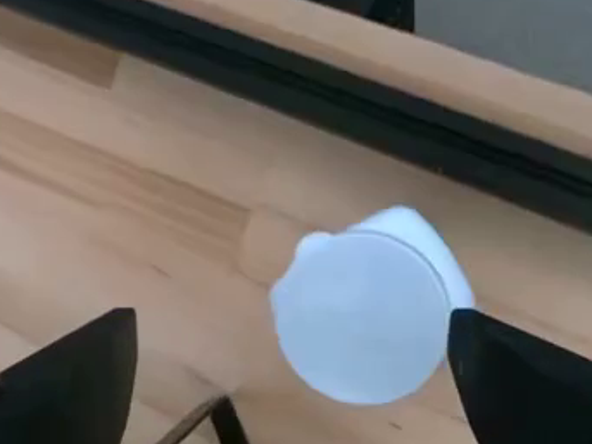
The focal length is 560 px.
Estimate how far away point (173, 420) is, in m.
0.229
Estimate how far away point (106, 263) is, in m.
0.235
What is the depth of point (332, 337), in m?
0.125
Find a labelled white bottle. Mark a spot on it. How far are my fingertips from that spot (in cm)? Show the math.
Where the fingertips would meet: at (300, 327), depth ≈ 10.9 cm
Labelled white bottle: at (371, 289), depth ≈ 12.4 cm
Ahead = object depth − fingertip depth = 12.4 − 10.9 = 1.5 cm
Right of the fingertips ≈ 1.7 cm
Down from the fingertips ≈ -0.6 cm
Straight-line distance = √(ahead² + right² + down²) = √(1.5² + 1.7² + (-0.6)²) = 2.3 cm
